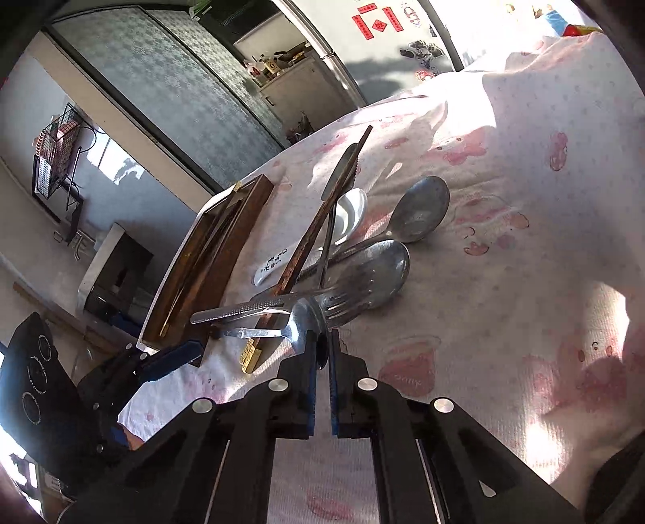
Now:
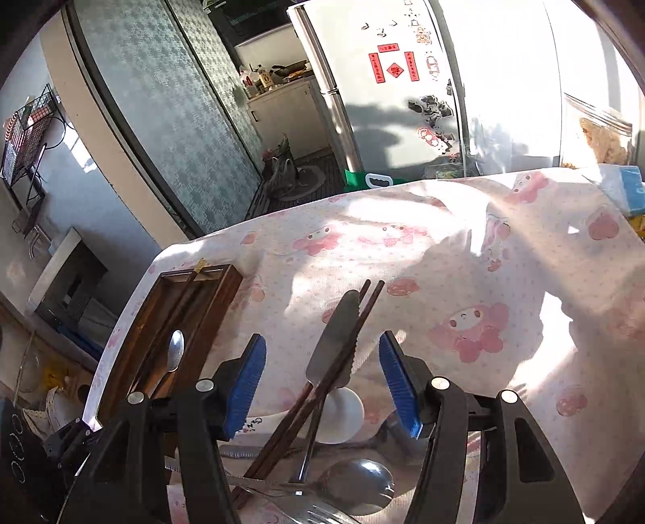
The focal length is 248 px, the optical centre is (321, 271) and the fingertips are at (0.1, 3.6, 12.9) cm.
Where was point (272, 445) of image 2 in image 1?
[296, 257]
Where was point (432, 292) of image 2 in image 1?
[419, 138]
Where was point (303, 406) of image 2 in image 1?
[320, 215]
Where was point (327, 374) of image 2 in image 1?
[336, 186]
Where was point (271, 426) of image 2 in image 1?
[296, 248]
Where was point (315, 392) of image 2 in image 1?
[328, 200]
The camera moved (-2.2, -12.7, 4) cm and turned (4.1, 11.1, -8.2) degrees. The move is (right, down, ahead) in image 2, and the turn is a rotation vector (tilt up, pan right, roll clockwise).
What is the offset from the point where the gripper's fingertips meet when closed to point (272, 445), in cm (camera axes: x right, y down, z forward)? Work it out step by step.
Match in image 1: (296, 257)
Lens distortion: too large to triangulate
Estimated depth ≈ 14.2 cm
Right of the camera ≈ -3.5 cm
Down from the camera ≈ 12.4 cm
Offset = (right, down, depth) - fingertips = (-3.5, 12.4, 14.2) - (0.1, 3.6, 12.9) = (-3.6, 8.8, 1.3) cm
If I closed now, would that point be between the fingertips? no
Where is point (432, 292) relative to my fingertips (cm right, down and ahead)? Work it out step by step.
Match in image 1: (419, 138)
Lens distortion: too large to triangulate
Estimated depth ≈ 20.1 cm
Right of the camera ≈ 9.7 cm
Down from the camera ≈ 1.8 cm
Offset = (right, down, depth) - fingertips = (9.7, 1.8, 20.1) - (0.1, 3.6, 12.9) = (9.6, -1.8, 7.2) cm
If I closed now, would that point be between the fingertips? no
